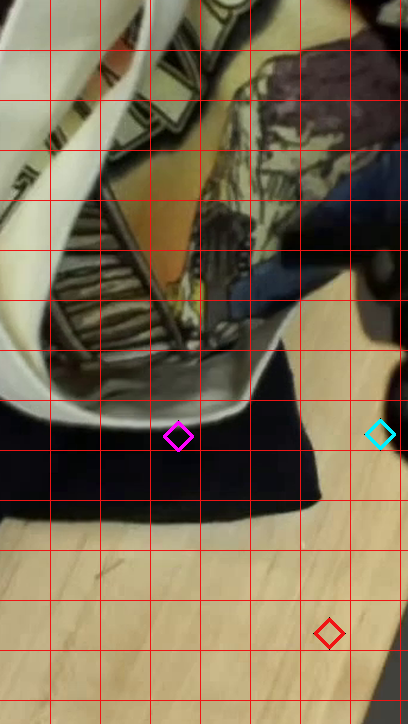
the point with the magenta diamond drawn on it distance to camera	27.4 centimetres
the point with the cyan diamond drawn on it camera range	34.0 centimetres
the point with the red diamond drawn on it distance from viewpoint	33.2 centimetres
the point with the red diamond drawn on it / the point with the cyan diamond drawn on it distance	7.5 centimetres
